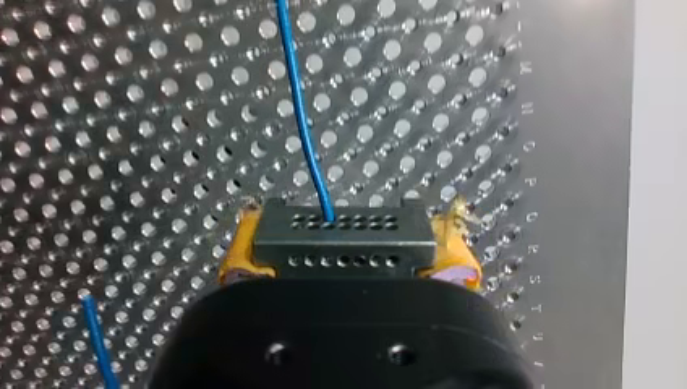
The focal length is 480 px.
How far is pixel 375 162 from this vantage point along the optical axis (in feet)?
0.87

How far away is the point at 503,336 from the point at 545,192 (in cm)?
20.1

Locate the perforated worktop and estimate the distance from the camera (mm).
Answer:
[122,122], 273 mm

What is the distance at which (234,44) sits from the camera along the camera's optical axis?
25.0 centimetres

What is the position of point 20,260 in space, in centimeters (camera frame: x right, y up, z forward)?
(-21.0, -3.9, 31.7)

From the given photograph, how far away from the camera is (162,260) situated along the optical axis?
1.008 feet

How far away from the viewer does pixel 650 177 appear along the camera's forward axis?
25.5 centimetres

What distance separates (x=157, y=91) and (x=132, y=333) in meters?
0.17

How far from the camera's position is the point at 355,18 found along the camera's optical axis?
0.786 ft

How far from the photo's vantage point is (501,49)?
0.778 feet

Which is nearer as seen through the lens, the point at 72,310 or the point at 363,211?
the point at 363,211

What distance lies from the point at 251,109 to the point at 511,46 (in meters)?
0.14

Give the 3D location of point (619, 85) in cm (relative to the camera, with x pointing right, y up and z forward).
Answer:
(13.5, 5.6, 23.7)

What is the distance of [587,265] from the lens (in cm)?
27.3

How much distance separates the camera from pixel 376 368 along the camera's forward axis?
0.07m

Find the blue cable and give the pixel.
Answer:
(303, 114)

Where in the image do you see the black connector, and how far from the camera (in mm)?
[324, 242], 114 mm

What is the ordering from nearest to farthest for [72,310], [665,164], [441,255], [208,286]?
[441,255] → [665,164] → [208,286] → [72,310]

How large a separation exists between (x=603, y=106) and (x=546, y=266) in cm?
9.2

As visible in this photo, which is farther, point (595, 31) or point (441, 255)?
point (595, 31)
